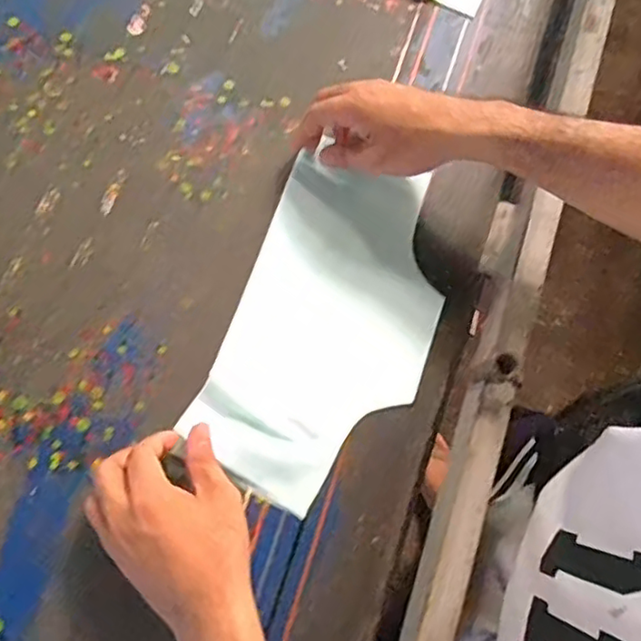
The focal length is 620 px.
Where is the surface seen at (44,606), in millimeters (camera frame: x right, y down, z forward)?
(-211, 218, 471)

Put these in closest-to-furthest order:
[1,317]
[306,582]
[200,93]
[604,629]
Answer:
[604,629] < [306,582] < [1,317] < [200,93]

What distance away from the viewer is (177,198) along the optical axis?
22.06 inches

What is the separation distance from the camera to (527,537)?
46.3 centimetres

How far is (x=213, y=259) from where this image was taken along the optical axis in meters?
0.55

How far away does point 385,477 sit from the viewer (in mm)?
508

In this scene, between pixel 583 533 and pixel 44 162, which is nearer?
pixel 583 533

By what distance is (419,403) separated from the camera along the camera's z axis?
20.50 inches

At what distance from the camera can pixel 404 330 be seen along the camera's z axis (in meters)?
0.53

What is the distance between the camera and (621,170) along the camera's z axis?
0.43 meters

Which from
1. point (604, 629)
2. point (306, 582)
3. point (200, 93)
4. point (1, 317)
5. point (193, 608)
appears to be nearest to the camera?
point (604, 629)

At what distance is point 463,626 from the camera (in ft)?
1.86

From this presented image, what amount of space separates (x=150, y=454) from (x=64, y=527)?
107 millimetres

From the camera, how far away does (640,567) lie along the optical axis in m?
0.33

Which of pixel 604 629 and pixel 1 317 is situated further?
pixel 1 317

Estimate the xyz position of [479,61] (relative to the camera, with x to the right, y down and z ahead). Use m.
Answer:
(0.156, -0.254, 0.605)

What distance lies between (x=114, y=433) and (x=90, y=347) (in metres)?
0.08

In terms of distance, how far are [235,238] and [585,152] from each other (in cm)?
29.1

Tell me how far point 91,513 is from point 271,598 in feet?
0.50

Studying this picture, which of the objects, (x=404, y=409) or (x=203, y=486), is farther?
(x=404, y=409)

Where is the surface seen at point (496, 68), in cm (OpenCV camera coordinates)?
(17.2, -24.6, 60.5)

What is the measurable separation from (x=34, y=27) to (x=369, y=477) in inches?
21.08

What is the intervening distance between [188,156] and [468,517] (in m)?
0.40
